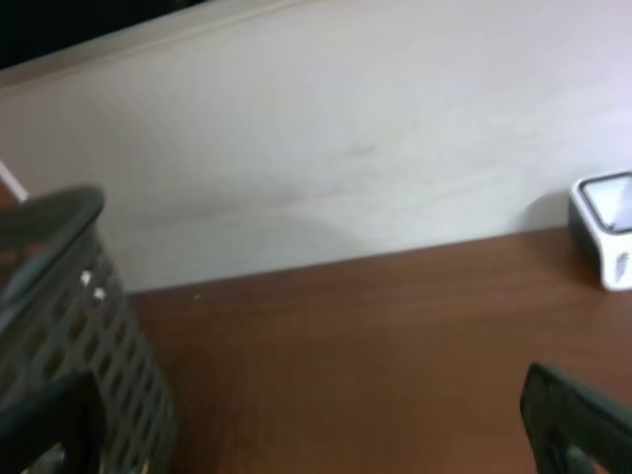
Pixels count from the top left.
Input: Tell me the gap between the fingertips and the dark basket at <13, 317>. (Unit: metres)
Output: 0.242 metres
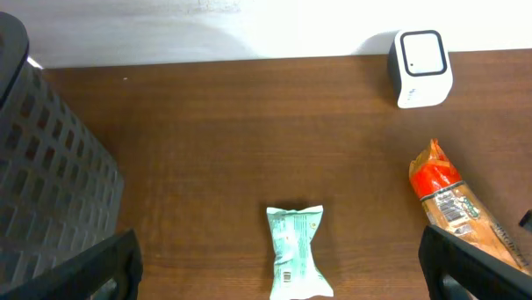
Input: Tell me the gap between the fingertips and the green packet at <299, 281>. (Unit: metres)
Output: 0.328 metres
